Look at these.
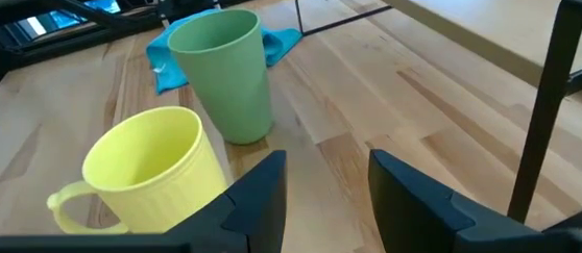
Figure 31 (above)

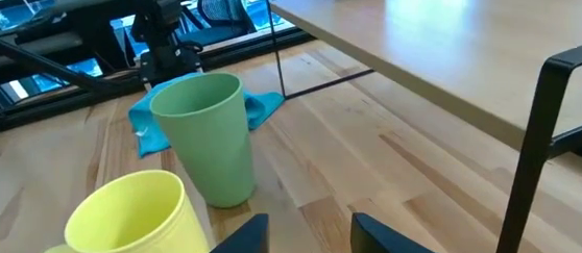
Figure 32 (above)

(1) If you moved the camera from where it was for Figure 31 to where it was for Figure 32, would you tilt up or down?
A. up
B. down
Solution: A
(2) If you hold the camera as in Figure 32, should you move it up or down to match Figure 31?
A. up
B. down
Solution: B
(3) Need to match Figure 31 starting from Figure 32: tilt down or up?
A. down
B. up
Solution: A
